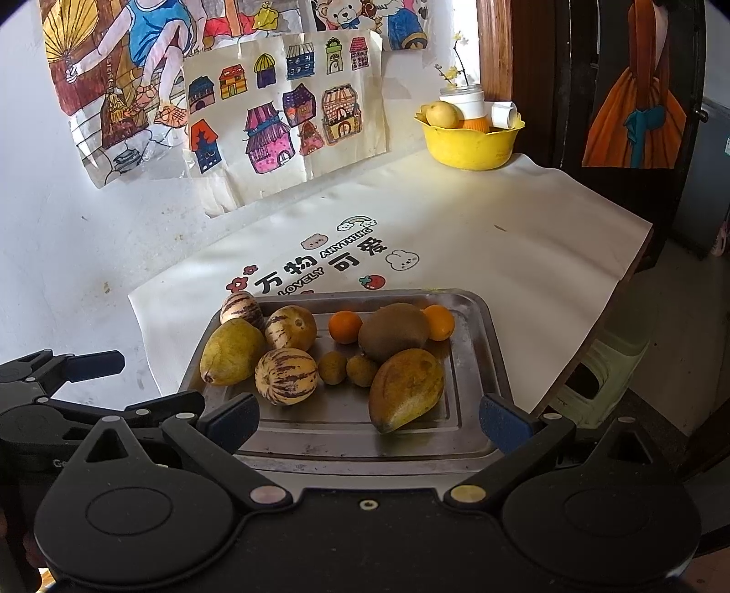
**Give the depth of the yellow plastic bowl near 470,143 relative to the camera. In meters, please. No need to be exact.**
0.52 meters

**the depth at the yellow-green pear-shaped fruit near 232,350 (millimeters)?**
286 millimeters

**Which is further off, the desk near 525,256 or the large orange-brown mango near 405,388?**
The desk

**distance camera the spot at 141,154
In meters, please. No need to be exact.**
0.36 meters

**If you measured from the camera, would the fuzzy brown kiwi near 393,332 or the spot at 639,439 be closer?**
The spot at 639,439

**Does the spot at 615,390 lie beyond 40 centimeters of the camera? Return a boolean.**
True

